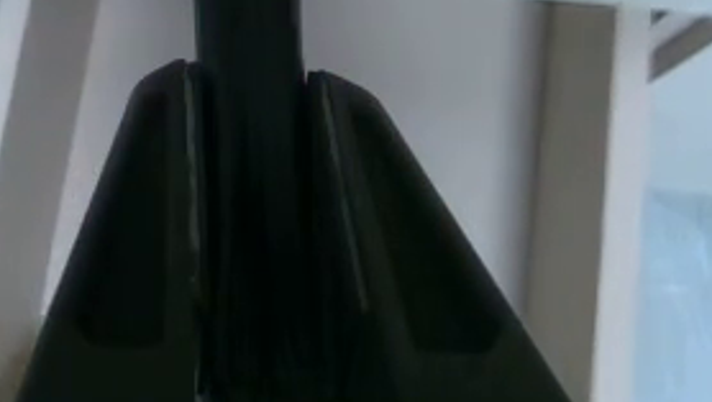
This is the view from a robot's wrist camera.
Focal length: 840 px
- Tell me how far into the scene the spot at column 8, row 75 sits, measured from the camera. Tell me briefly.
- Depth: 449 mm.
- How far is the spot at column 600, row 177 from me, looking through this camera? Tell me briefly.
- Depth: 482 mm.
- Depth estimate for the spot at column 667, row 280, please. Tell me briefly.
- Looks like 980 mm.
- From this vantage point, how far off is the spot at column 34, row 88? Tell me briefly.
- Roughly 482 mm from the viewpoint.
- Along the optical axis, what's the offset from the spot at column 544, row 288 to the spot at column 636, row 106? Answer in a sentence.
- That's about -81 mm.
